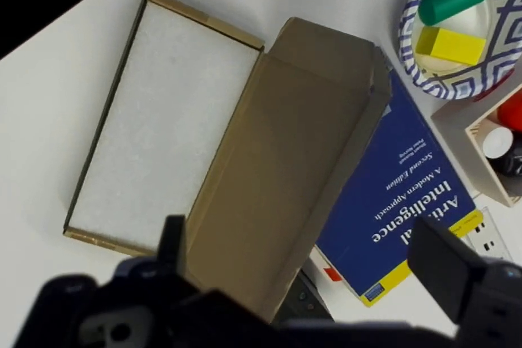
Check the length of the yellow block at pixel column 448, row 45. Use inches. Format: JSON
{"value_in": 2.9}
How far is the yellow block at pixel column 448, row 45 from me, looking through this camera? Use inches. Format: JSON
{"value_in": 18.3}
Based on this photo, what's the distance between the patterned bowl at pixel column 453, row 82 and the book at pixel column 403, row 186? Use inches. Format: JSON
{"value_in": 5.3}
